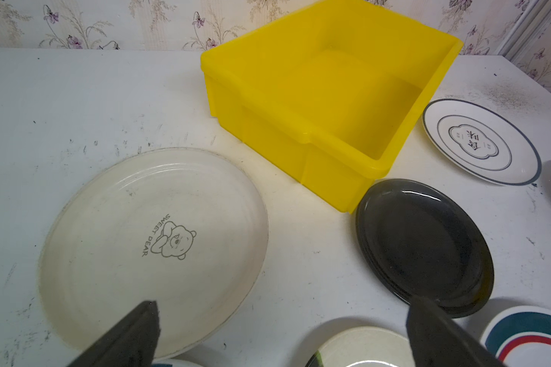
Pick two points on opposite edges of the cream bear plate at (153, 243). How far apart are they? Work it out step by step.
True size ≈ 19.4 cm
Opposite edges: (47, 240), (263, 261)
Size in pixels = √((263 − 47)² + (261 − 240)²) = 217 px
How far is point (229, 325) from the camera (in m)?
0.23
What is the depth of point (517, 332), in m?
0.24
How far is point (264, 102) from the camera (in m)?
0.26
